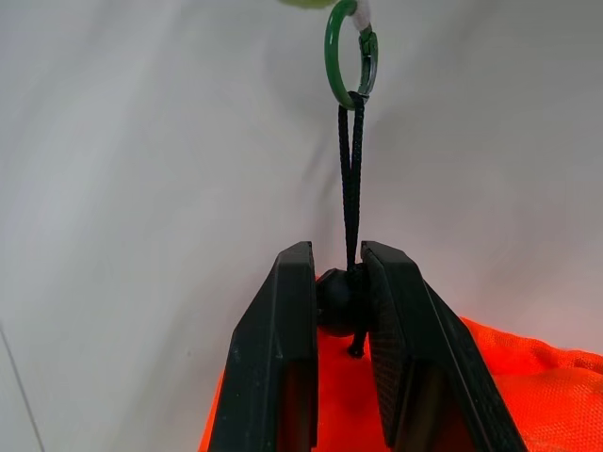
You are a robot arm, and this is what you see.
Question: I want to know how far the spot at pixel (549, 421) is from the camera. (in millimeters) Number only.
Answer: 87

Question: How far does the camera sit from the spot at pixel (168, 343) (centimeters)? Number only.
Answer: 17.2

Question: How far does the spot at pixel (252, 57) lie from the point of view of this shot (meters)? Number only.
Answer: 0.176

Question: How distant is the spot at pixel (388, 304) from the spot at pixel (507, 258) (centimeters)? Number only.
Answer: 6.5

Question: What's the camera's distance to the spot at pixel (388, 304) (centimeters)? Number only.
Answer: 7.2

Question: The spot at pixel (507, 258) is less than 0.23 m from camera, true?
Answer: yes

